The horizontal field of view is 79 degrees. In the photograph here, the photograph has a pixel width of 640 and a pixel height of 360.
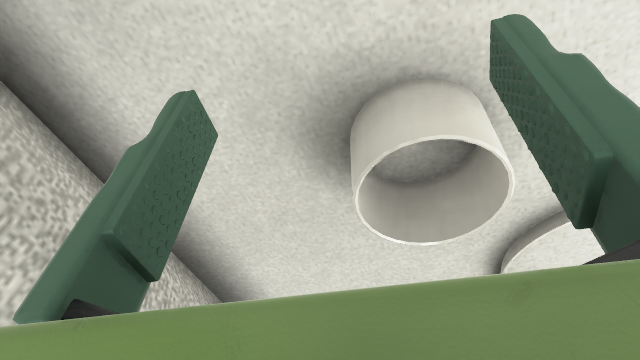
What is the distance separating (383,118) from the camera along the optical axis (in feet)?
0.722

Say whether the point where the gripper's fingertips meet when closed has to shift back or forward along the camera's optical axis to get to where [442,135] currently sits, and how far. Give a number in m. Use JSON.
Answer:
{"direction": "forward", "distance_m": 0.050}

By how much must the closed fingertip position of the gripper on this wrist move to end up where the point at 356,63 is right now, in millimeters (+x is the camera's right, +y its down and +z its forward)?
(15, -33, 86)

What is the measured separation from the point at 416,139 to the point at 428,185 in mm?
100

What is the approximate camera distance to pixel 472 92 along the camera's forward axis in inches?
9.38

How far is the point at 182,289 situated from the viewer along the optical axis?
1.018 ft

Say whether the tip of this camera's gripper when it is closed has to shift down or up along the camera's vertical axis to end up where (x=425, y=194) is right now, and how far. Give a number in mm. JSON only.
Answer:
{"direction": "down", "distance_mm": 45}

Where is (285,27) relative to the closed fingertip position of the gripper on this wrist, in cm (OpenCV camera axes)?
(-2.5, -4.9, 7.2)

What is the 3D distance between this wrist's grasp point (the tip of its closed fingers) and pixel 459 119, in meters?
0.090

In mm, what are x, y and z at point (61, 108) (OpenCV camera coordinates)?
(-170, -47, 256)

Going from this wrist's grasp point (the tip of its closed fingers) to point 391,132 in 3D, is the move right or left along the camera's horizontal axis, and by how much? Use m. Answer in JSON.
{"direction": "right", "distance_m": 0.032}

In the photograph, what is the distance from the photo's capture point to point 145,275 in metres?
0.106

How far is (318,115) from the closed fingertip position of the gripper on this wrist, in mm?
112

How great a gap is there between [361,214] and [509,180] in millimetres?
84

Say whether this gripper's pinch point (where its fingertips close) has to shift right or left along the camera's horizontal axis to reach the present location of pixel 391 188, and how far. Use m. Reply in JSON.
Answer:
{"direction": "right", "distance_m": 0.046}

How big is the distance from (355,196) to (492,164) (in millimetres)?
90

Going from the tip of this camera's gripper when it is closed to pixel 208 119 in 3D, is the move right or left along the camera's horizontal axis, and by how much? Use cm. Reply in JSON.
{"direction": "left", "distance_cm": 5.0}

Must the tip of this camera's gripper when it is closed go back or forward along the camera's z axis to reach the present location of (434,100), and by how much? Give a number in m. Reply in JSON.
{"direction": "forward", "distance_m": 0.073}

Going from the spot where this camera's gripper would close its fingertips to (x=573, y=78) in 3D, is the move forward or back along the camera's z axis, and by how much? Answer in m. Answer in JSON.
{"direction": "back", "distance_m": 0.052}

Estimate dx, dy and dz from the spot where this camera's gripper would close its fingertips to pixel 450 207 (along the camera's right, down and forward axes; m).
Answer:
(0.082, 0.053, 0.122)
